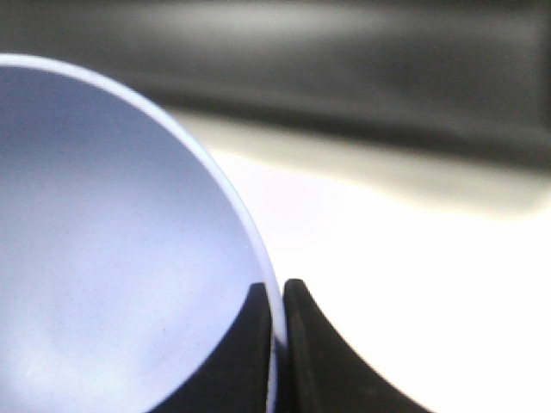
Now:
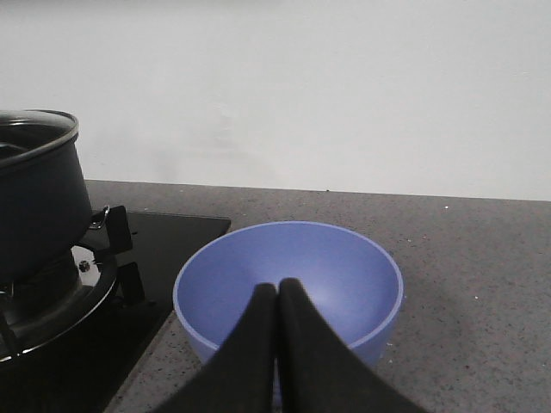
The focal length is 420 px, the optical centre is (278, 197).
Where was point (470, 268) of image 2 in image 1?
out of view
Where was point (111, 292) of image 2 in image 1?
out of view
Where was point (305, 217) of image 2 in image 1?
out of view
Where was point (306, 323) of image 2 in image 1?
on the gripper
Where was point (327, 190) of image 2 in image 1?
out of view
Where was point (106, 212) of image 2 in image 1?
out of view
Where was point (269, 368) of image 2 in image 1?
on the gripper
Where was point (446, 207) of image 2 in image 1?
out of view
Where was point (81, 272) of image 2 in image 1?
out of view
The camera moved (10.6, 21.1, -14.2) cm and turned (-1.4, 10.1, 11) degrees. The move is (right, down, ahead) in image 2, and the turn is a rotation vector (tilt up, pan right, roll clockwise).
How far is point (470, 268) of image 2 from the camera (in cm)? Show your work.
Same point in image 1: out of view, so can't triangulate
Depth by eye ≈ 40.2 cm
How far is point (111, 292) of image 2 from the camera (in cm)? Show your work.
Same point in image 1: out of view, so can't triangulate
Depth by eye ≈ 38.4 cm
